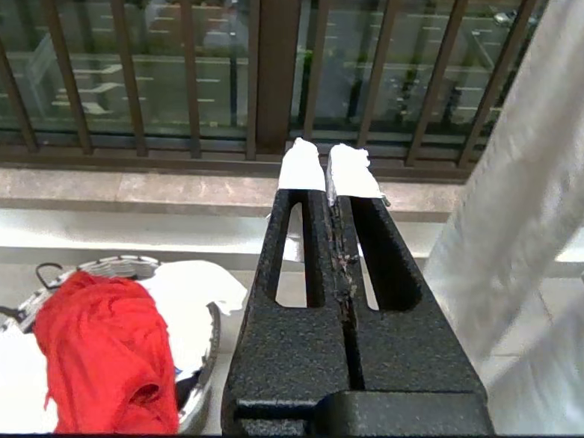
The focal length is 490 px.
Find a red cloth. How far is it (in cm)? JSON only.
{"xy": [102, 327], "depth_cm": 75.2}
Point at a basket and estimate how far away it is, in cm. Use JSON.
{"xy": [131, 267], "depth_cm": 90.5}
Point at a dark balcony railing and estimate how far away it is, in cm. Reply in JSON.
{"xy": [31, 36], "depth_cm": 98.1}
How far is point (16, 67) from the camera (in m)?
1.025
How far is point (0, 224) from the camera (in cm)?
120.0
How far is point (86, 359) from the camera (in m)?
0.716
